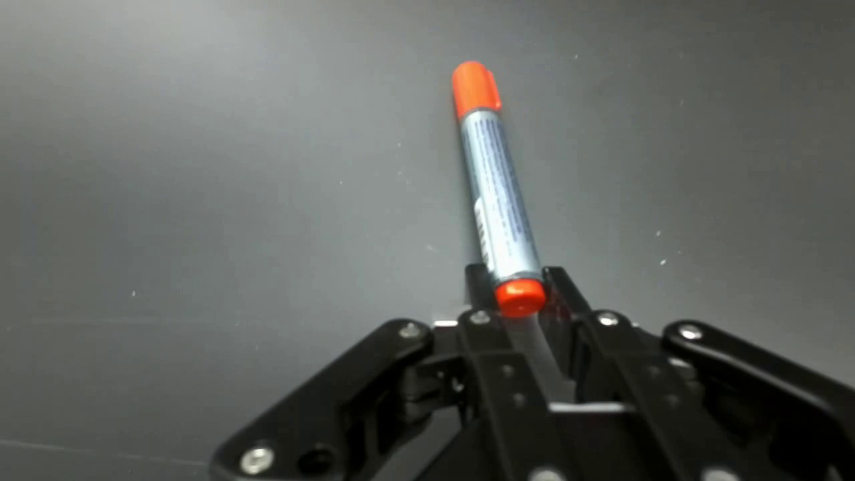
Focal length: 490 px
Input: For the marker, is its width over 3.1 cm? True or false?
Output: False
